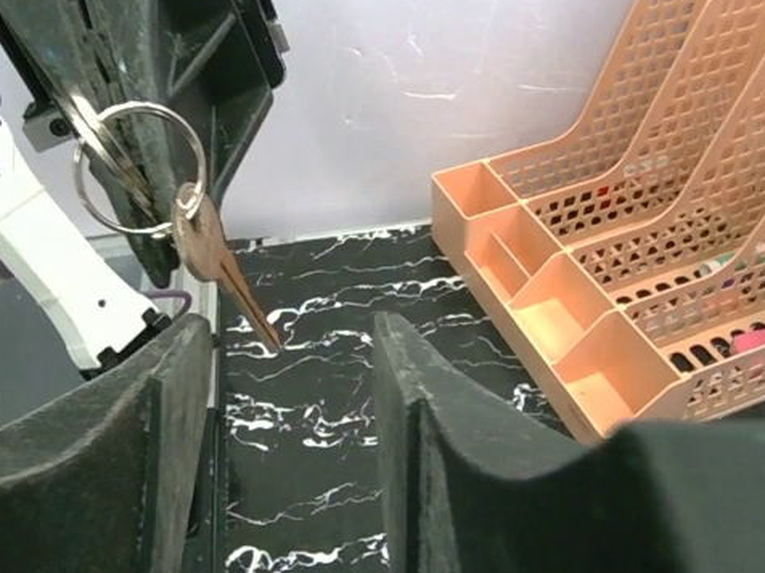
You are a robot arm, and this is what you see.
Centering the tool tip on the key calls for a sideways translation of 0.016 meters left.
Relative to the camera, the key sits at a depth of 0.130 meters.
